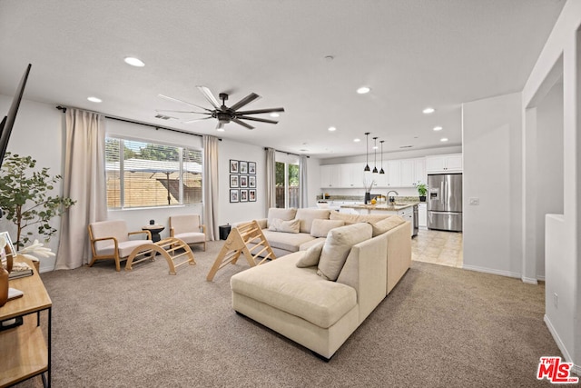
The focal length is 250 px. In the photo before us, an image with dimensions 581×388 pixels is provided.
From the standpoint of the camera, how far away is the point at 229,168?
257 inches

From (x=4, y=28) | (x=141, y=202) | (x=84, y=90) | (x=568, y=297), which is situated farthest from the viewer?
(x=141, y=202)

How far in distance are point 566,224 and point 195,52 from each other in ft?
11.2

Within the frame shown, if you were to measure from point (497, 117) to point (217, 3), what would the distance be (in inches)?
155

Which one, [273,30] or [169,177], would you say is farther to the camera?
[169,177]

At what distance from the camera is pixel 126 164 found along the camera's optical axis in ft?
15.6

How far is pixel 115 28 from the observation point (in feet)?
6.78

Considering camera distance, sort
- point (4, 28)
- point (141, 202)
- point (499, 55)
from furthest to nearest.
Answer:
point (141, 202)
point (499, 55)
point (4, 28)

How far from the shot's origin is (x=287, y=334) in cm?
196

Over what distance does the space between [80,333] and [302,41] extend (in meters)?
3.25

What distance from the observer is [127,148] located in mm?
4777

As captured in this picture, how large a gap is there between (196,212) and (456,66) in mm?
5475

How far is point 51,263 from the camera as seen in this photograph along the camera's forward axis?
3.86 metres

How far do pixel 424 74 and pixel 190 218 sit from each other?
4.92 meters

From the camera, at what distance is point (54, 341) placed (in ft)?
6.63

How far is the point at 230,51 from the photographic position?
2.41m

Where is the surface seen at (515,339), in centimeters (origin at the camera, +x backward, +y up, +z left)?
(-200, -118, -183)

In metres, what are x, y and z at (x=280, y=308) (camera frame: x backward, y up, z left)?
(-1.97, -0.91, 0.08)

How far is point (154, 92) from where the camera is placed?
3377 millimetres

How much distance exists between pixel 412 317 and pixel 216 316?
6.21ft

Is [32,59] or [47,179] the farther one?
[47,179]

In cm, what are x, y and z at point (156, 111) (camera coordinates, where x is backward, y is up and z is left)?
(-418, 140, 227)

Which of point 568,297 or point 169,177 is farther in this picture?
point 169,177
